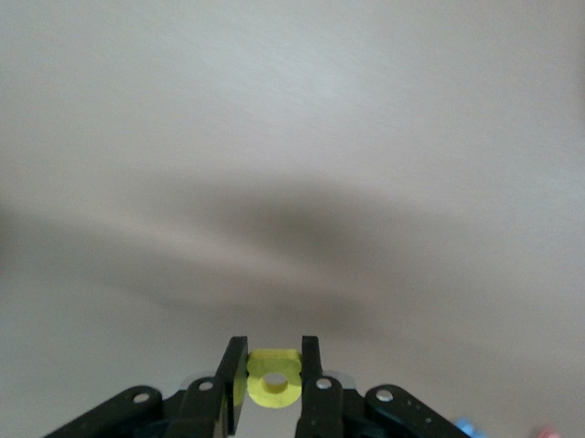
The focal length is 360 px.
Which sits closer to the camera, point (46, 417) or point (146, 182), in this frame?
That would be point (146, 182).
